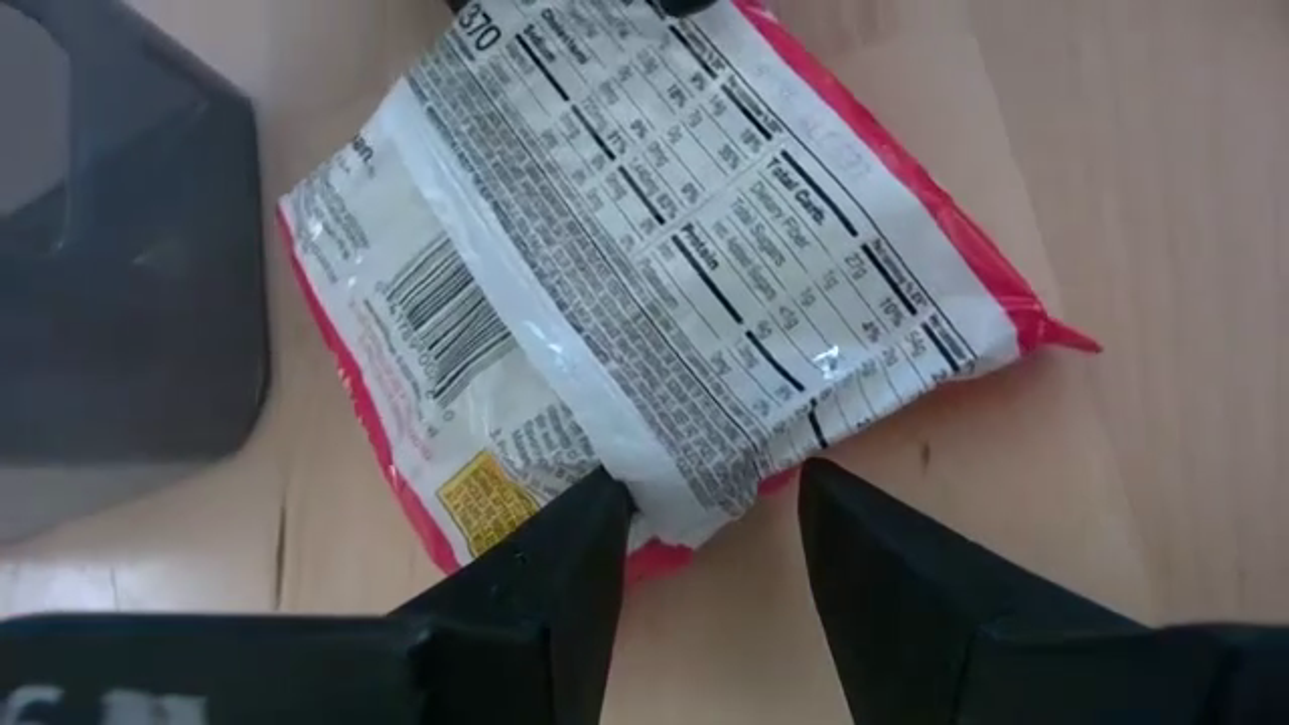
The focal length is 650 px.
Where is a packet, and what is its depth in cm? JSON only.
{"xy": [647, 274], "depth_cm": 10.8}
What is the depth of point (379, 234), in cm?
12.7
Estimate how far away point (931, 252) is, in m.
0.099
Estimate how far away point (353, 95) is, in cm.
19.9
